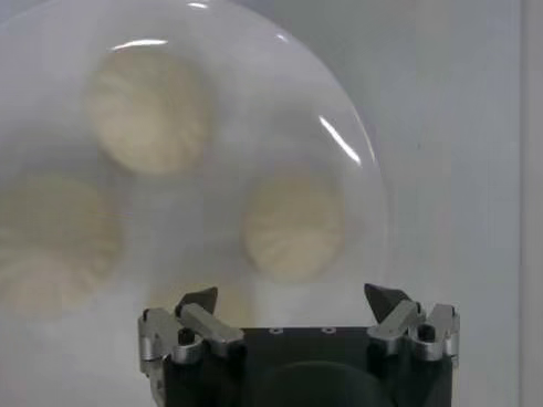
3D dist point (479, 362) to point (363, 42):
0.331 meters
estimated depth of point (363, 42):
0.323 meters
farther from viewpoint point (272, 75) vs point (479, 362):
point (479, 362)
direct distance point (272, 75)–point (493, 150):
0.258 meters
